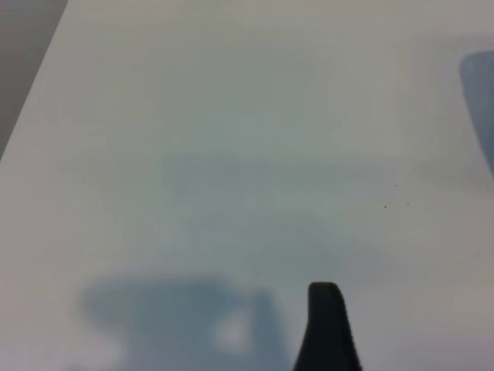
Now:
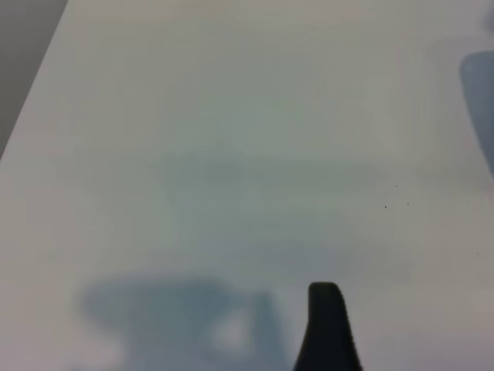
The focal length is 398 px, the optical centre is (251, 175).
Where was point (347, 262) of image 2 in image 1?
[347, 263]
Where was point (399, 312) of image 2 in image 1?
[398, 313]
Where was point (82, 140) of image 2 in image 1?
[81, 140]
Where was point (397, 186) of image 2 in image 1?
[396, 187]
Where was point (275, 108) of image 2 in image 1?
[275, 108]
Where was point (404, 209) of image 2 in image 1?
[403, 209]
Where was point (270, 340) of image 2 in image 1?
[269, 341]
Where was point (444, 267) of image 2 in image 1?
[443, 267]
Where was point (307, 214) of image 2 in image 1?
[306, 215]
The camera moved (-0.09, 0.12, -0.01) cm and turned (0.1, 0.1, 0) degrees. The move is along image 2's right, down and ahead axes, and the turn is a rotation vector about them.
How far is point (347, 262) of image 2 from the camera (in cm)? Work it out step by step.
Same point in image 1: (347, 263)
Lens distortion: small
Without the rotation = (347, 263) rotated by (-0.1, -0.1, 0) degrees = (346, 264)
Parallax in y = 264 − 262 = 2 px, too small to triangulate
Estimated depth ≈ 26.3 cm
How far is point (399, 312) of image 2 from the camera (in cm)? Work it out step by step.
Same point in image 1: (398, 313)
Lens distortion: small
Without the rotation = (398, 313) rotated by (-0.1, -0.1, 0) degrees = (397, 314)
Parallax in x = 397 − 399 = -2 px, too small to triangulate
Estimated depth ≈ 24.7 cm
